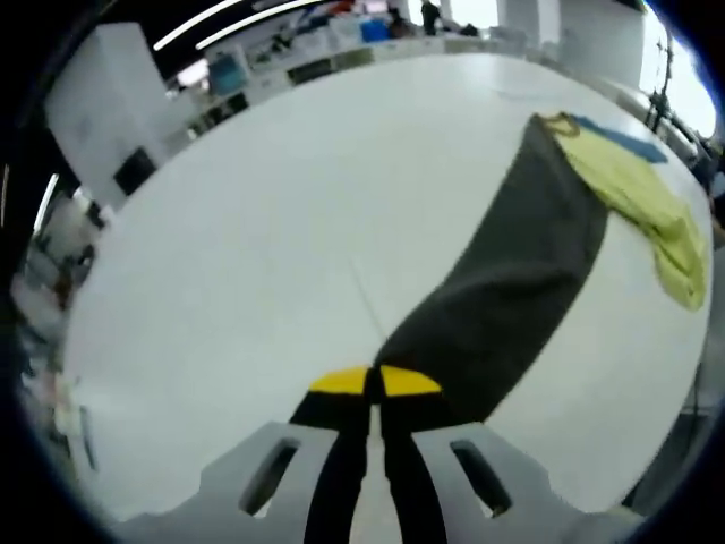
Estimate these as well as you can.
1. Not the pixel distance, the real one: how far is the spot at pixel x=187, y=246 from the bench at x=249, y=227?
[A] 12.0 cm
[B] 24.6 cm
A
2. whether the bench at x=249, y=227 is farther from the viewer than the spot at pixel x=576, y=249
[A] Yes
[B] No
A
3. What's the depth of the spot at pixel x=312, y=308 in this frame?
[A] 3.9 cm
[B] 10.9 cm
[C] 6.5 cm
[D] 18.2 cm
D
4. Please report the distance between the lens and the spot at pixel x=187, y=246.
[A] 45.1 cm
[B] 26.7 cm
B
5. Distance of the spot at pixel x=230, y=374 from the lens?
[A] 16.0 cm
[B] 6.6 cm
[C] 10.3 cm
A
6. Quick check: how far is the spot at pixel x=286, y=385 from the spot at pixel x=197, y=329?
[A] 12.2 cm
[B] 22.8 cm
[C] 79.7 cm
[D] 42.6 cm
A
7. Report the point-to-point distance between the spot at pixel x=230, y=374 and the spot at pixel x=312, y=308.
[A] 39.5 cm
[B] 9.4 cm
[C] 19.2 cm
B
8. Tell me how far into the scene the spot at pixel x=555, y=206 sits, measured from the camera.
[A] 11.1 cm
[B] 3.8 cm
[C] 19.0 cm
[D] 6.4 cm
C
